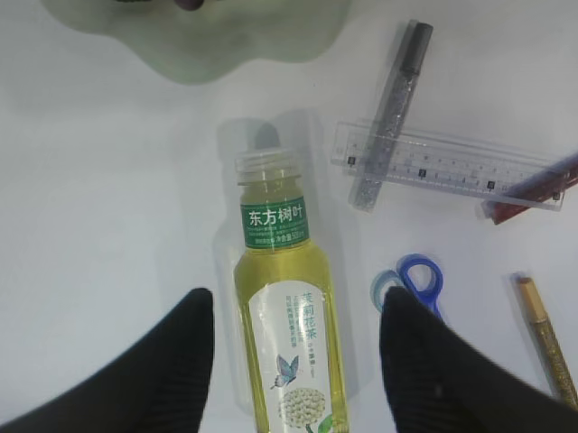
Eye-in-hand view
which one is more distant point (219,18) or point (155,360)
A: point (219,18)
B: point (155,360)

A

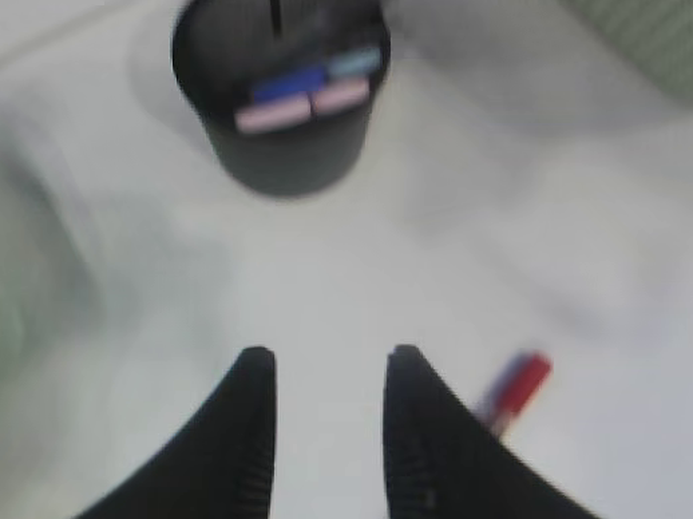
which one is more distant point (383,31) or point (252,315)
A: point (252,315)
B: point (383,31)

A

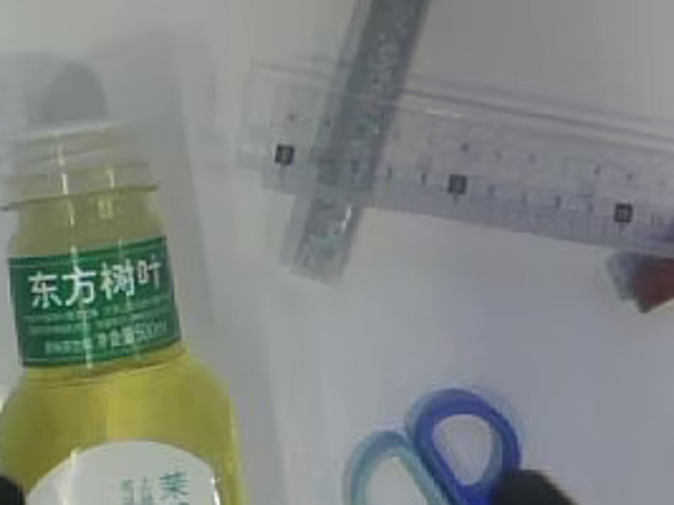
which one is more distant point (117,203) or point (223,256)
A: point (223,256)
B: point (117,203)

A

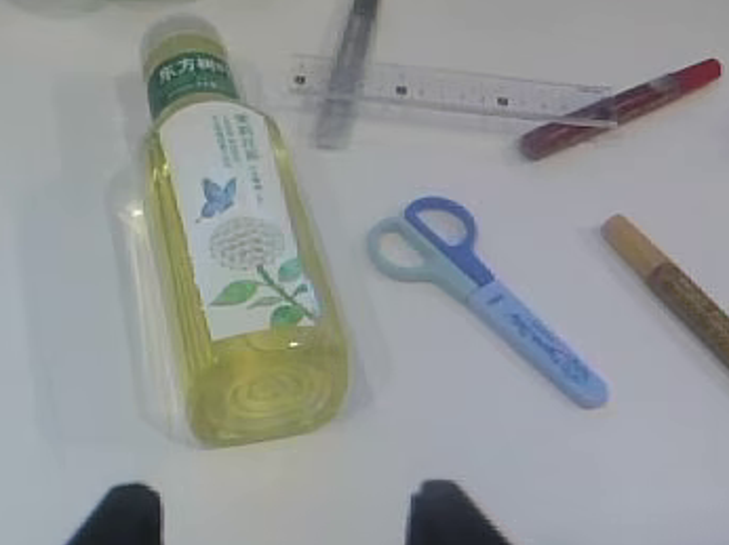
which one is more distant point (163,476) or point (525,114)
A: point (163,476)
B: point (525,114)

B

